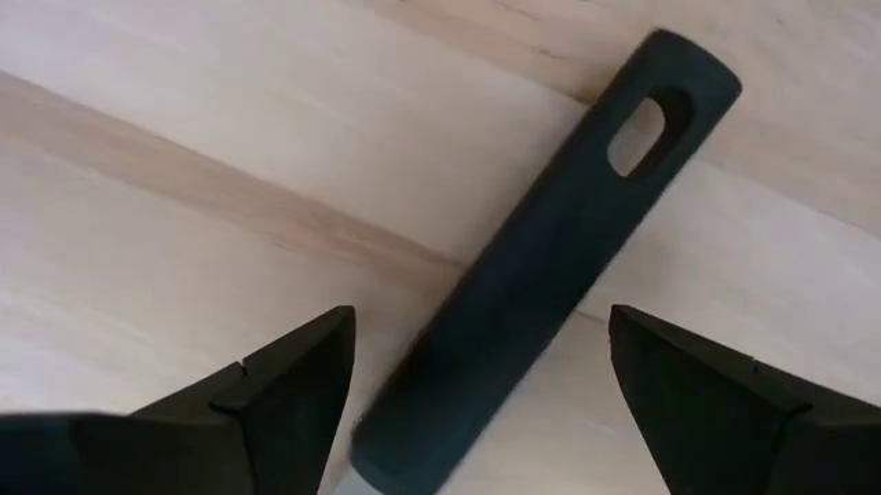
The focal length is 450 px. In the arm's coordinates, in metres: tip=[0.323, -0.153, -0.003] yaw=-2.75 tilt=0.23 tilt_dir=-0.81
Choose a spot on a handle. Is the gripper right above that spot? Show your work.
Handle: at (582, 208)
Where the gripper would land: (485, 329)
Gap right in the image ≈ 0.020 m
Gap up in the image ≈ 0.030 m
Image right, in the arm's axes = (cos(yaw), sin(yaw)) = (cos(-2.75), sin(-2.75)) = (-0.924, -0.382)
Image up, in the arm's axes = (-sin(yaw), cos(yaw)) = (0.382, -0.924)
Move = gap right · image right + gap up · image up = 0.020 · (-0.924, -0.382) + 0.030 · (0.382, -0.924) = (-0.007, -0.035) m
Target = tip + move = (0.323, -0.153) + (-0.007, -0.035) = (0.316, -0.188) m
Distance to move = √((-0.007)² + (-0.035)²) = 0.036 m
Lined up (within 0.02 m)? 0.036 ≥ 0.02, so no
